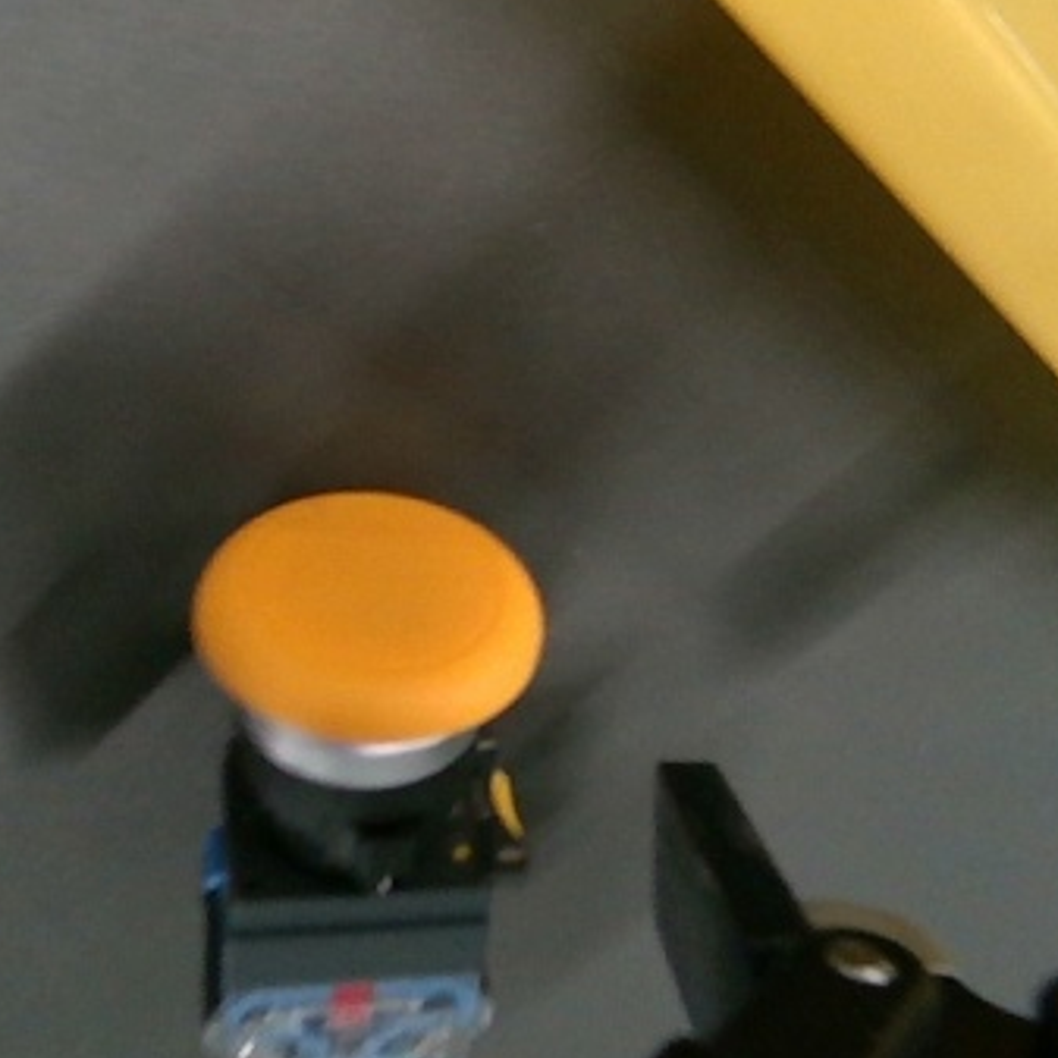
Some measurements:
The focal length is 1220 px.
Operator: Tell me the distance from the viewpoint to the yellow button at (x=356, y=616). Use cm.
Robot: Around 13.6cm.
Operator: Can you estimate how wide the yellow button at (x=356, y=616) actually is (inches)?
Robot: The yellow button at (x=356, y=616): about 1.6in.
